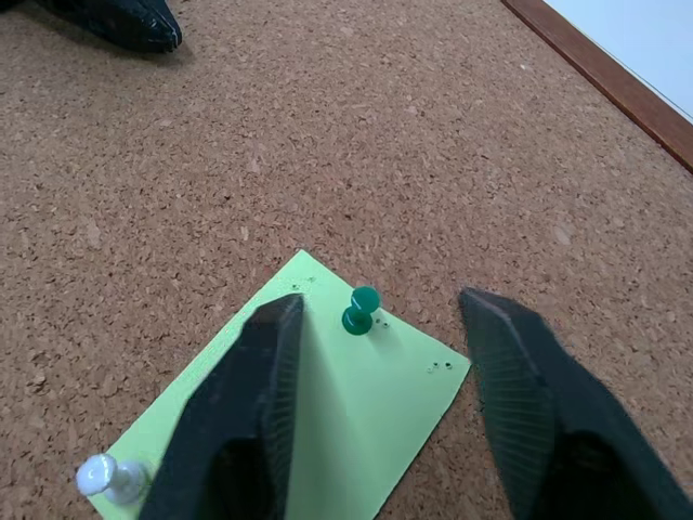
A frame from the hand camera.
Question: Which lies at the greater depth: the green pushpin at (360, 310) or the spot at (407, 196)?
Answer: The spot at (407, 196)

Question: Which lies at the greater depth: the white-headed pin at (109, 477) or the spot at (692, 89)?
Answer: The spot at (692, 89)

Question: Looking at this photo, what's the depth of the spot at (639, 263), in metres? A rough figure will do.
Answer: 0.13 metres

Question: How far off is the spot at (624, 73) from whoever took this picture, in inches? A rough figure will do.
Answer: 7 inches

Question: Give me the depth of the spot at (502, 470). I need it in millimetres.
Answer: 73 millimetres

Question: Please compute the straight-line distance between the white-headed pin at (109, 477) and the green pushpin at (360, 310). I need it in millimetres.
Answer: 58 millimetres

